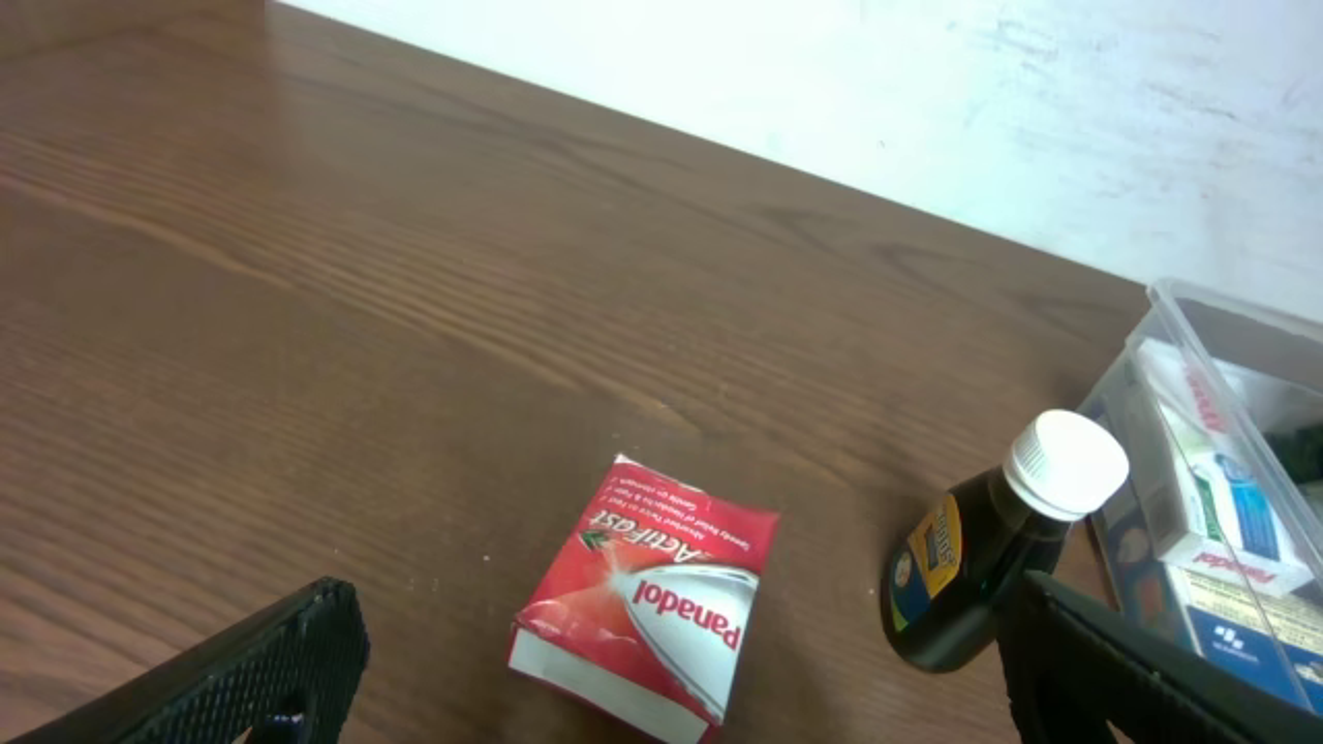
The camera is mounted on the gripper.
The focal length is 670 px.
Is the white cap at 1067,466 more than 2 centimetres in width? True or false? True.
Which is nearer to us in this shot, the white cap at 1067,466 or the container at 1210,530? white cap
